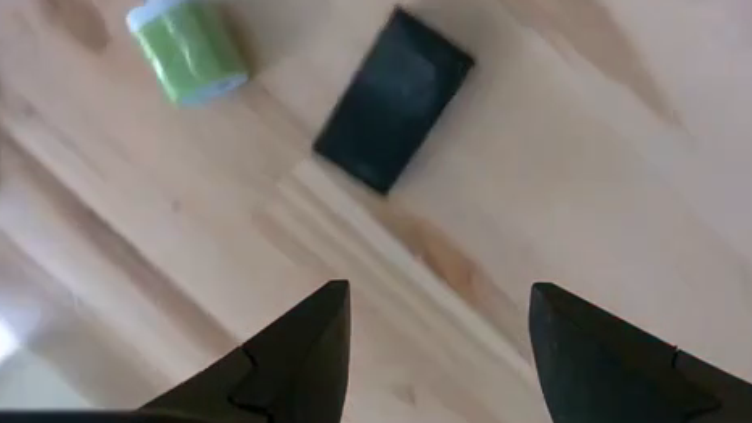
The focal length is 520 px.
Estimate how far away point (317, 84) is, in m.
0.21
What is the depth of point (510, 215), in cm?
20.7
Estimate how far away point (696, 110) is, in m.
0.19
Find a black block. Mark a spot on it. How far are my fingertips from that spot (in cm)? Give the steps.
Where the fingertips would meet: pixel (440, 315), depth ≈ 11.0 cm
Black block: pixel (392, 99), depth ≈ 18.8 cm
Ahead = object depth − fingertip depth = 18.8 − 11.0 = 7.8 cm
Right of the fingertips ≈ -1.0 cm
Down from the fingertips ≈ -6.4 cm
Total distance = √(ahead² + right² + down²) = √(7.8² + (-1.0)² + (-6.4)²) = 10.1 cm
